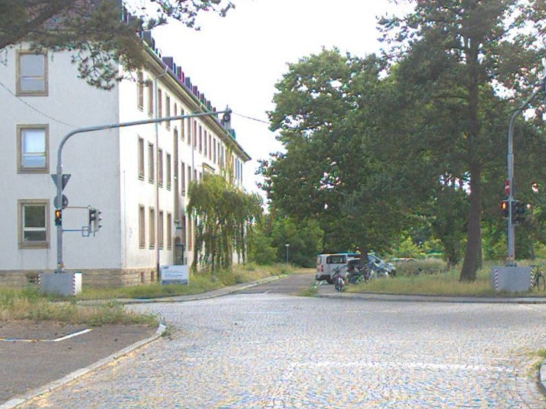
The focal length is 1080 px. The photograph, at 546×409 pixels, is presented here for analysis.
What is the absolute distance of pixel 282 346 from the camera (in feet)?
62.4

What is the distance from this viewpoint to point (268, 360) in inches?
654

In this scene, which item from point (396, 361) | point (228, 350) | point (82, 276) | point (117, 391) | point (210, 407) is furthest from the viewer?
point (82, 276)

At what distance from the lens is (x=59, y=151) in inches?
2089

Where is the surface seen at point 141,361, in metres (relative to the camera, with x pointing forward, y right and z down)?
(17.75, -2.15, 2.45)

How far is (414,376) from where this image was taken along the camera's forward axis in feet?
45.8

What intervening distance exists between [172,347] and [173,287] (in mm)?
30030

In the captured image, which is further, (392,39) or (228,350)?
(392,39)

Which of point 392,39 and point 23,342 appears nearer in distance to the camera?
point 23,342

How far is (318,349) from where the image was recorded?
18.1 meters

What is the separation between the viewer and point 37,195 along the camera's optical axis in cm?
5305

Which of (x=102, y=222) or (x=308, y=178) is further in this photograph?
(x=308, y=178)

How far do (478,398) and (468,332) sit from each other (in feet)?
33.1

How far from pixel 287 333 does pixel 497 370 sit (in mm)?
7544

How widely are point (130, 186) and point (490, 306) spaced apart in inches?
1056

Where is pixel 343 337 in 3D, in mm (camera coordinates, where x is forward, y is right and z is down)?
(20621, 1340, 2440)

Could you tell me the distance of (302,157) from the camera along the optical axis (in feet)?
194

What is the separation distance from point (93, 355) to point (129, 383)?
4093mm

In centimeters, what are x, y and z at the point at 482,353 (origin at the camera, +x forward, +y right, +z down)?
(1743, 343, 232)

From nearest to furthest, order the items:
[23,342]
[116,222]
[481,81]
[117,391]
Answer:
[117,391], [23,342], [481,81], [116,222]

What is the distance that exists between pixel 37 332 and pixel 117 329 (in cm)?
165

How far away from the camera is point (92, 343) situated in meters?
20.5

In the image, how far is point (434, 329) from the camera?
75.8ft
